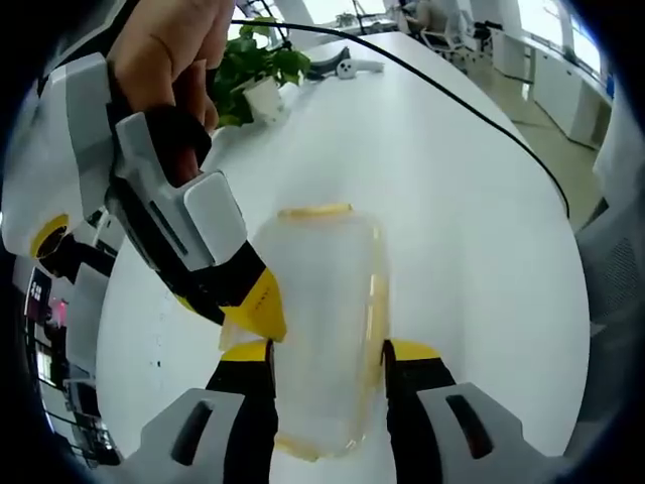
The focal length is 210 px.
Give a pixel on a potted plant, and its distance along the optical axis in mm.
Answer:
(252, 71), 335 mm

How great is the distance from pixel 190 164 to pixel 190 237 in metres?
0.029

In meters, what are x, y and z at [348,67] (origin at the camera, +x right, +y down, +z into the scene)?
(0.057, -0.492, 0.450)

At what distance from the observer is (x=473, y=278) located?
16.4 cm

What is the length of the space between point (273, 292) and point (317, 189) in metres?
0.211

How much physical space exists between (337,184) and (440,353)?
230 millimetres

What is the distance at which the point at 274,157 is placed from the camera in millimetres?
361

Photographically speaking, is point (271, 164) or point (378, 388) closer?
point (378, 388)

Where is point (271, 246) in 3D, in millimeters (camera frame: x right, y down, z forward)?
(-70, 5, 260)

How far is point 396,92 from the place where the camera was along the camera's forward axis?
0.361 m

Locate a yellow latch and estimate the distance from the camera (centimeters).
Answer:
(316, 212), 25.7 centimeters

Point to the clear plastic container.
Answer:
[323,313]

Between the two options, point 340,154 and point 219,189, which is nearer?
point 219,189

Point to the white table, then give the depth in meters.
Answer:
(484, 252), 0.170 meters

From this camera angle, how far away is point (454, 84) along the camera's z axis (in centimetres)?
32.8

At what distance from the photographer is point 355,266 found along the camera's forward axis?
0.211 meters

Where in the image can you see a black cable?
[452,95]

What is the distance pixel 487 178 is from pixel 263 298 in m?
0.274

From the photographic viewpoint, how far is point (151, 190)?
5.2cm

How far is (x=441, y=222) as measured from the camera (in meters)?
0.201

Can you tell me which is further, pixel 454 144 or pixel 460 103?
pixel 460 103

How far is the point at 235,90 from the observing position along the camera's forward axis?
1.122 feet
